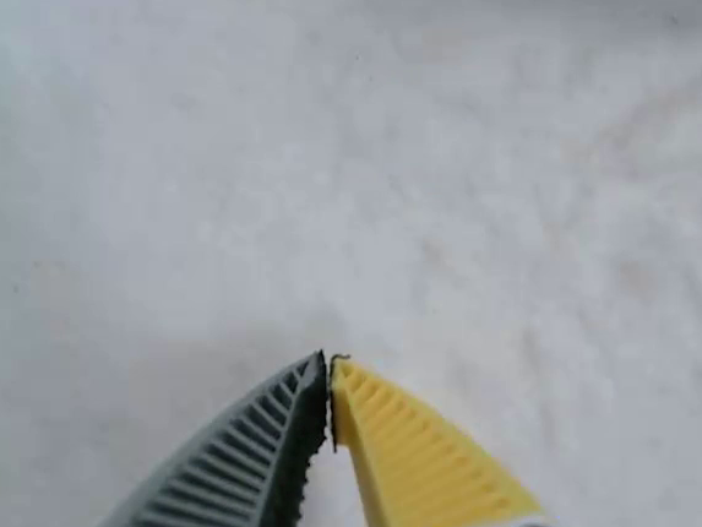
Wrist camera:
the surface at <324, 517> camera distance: 136 millimetres
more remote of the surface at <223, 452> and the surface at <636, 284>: The surface at <636, 284>
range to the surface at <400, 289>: 150 millimetres
